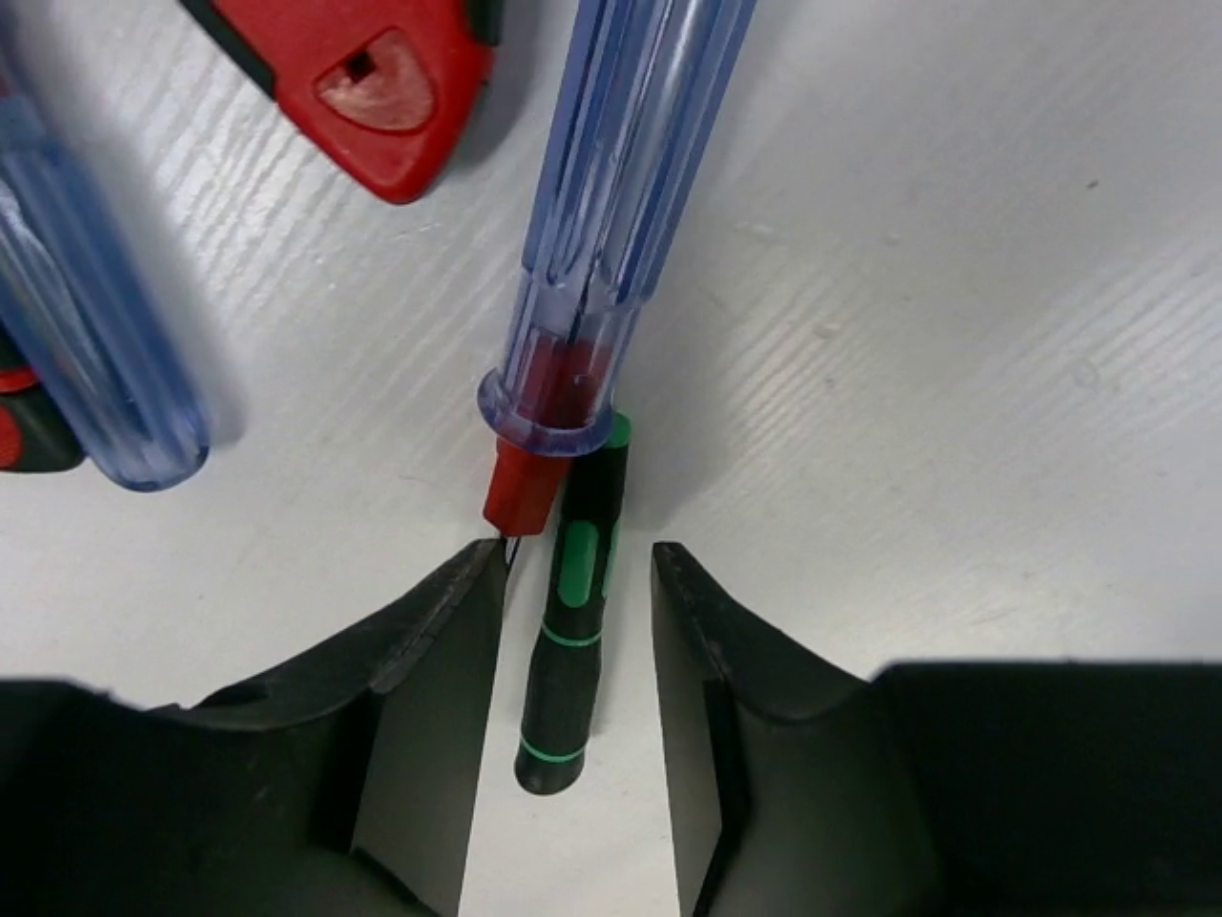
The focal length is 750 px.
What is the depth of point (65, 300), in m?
0.117
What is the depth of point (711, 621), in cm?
9.9
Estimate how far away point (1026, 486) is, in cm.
14.8
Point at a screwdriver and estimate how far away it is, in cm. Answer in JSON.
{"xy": [646, 71], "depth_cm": 9.3}
